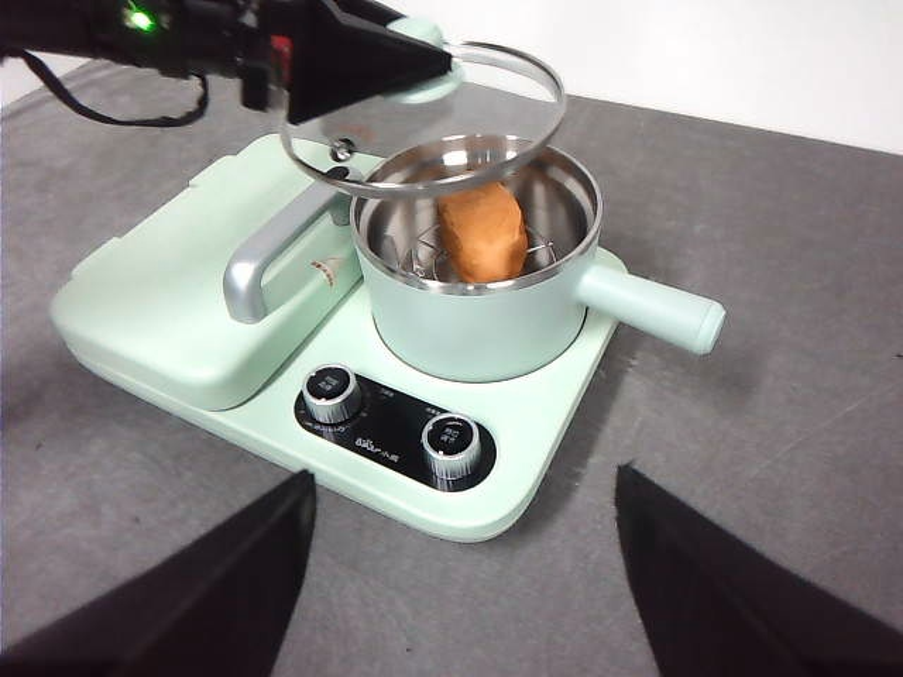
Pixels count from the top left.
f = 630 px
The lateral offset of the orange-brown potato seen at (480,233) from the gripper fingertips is one centimetre right.
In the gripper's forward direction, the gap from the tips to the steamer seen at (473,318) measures twenty-four centimetres.
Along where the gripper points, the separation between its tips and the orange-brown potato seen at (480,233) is twenty-eight centimetres.
